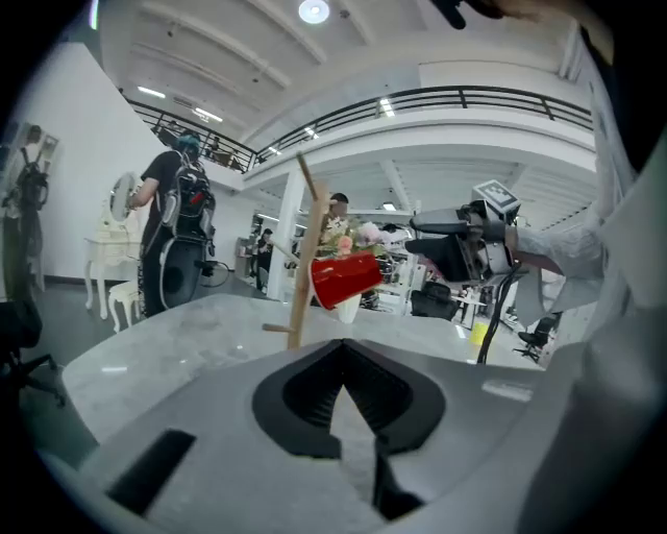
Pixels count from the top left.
How far off is the cup at <346, 277> from whoever took this picture in metres?
Answer:
0.18 m.
Point <298, 172> — depth in metres?
Answer:
2.55 m.
Find the distance between point <406, 311> and the camera. (in metres)
Answer:
2.02 m.
the camera and point <307, 330> less than 0.8 m apart?
Answer:
Yes.
How far does the camera sit from point <408, 216> in metres?
Answer:
1.62 m.
What is the direct line distance between the cup at <346, 277> and point <406, 311> in metres?
Answer:
2.16 m.
distance camera point <250, 229>
(in metres)
Answer:
5.11 m.
